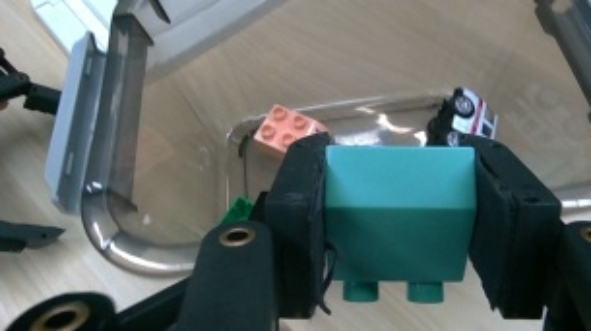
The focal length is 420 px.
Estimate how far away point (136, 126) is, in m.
0.192
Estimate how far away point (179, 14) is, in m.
0.233
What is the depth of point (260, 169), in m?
0.307
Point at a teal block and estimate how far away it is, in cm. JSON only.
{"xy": [398, 208], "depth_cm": 8.8}
